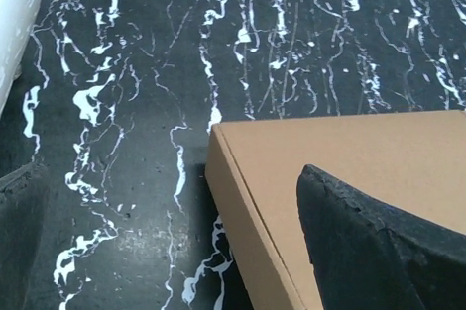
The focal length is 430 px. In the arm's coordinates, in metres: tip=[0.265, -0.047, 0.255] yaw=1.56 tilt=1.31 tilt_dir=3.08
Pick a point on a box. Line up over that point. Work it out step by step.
Box: pixel (410, 155)
Spot straight below the gripper: (126, 257)
Error right in the image ≈ 0.227 m
Error up in the image ≈ 0.076 m
Image right, in the arm's axes = (cos(yaw), sin(yaw)) = (cos(1.56), sin(1.56)) = (0.011, 1.000)
Image up, in the arm's axes = (-sin(yaw), cos(yaw)) = (-1.000, 0.011)
Move = error right · image right + error up · image up = 0.227 · (0.011, 1.000) + 0.076 · (-1.000, 0.011) = (-0.074, 0.228) m
Target = tip + move = (0.265, -0.047) + (-0.074, 0.228) = (0.191, 0.181) m
Length of the move = √((-0.074)² + 0.228²) = 0.240 m
Already lined up (within 0.02 m)? 0.240 ≥ 0.02, so no
